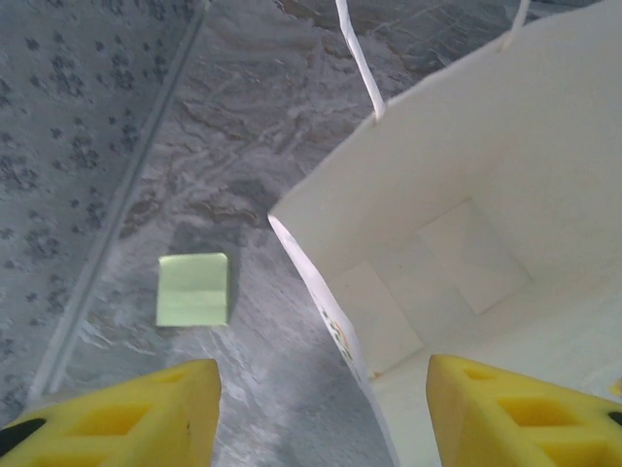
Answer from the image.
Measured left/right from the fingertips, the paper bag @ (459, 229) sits 15 cm to the right.
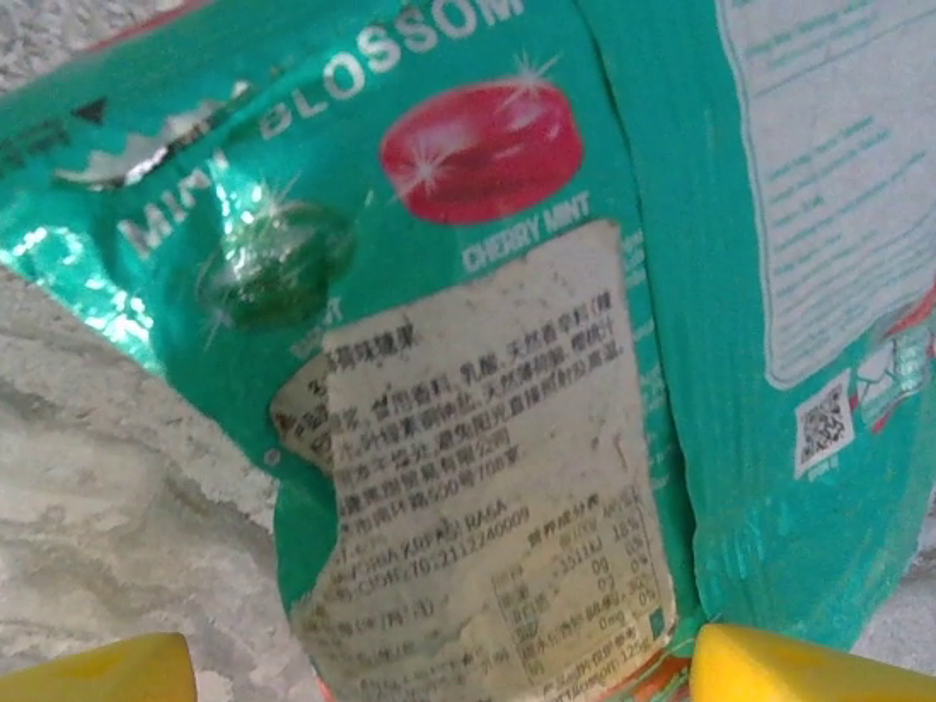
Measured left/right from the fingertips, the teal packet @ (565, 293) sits 1 cm to the right.
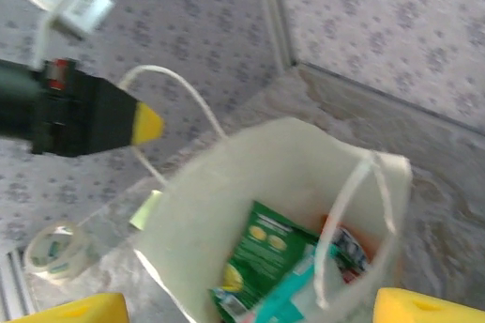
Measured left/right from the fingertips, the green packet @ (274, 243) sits 3 cm to the right.
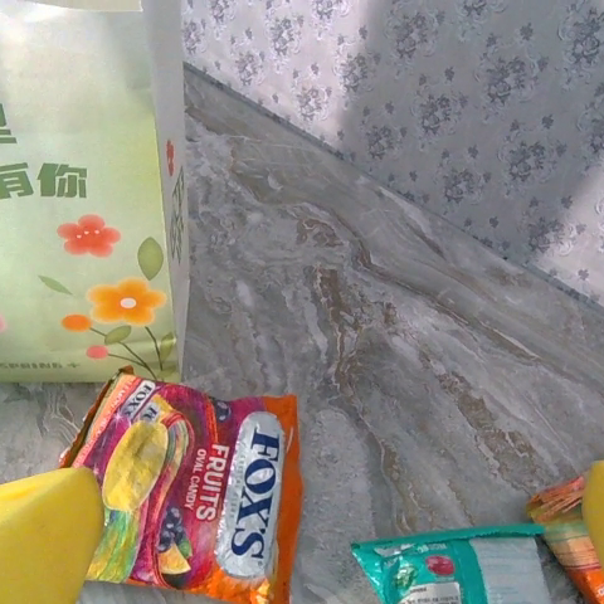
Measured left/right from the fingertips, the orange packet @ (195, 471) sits 9 cm to the left.
